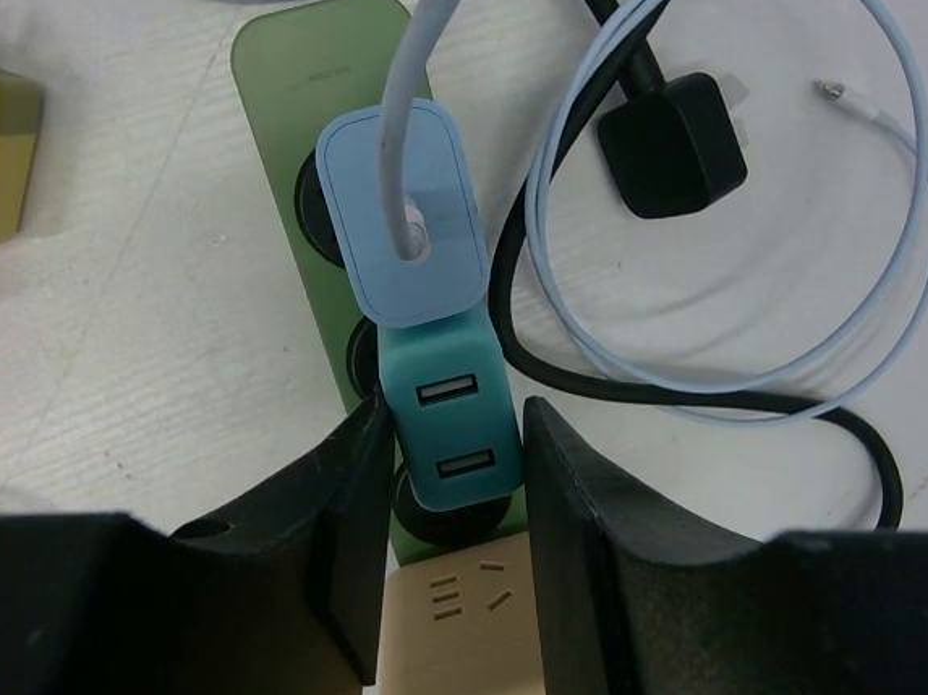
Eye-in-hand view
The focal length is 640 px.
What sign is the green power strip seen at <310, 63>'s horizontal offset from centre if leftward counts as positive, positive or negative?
Positive

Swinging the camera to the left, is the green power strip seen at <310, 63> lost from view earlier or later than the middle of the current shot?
Later

